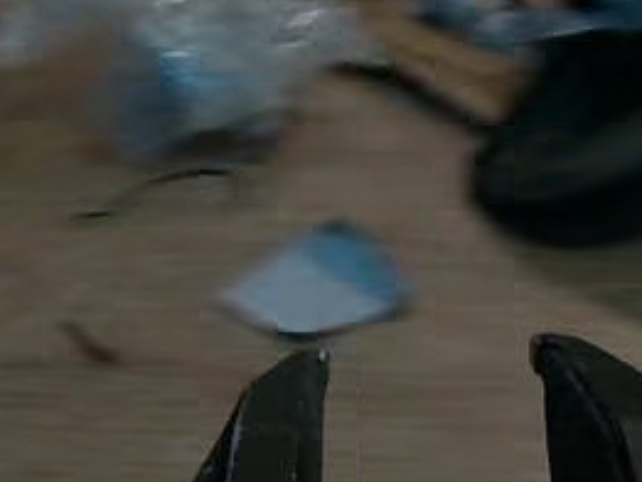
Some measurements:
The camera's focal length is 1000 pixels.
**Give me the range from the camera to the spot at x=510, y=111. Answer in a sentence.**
It's roughly 30.9 centimetres from the lens.

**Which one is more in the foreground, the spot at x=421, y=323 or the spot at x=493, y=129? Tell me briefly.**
The spot at x=421, y=323.

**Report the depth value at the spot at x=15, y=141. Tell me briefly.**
32.4 centimetres or so.

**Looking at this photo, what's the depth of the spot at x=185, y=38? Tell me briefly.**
29.9 centimetres, roughly.

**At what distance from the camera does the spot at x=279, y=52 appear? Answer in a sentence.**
Its depth is about 31.8 centimetres.

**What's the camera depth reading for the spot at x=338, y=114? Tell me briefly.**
Somewhere near 32.8 centimetres.

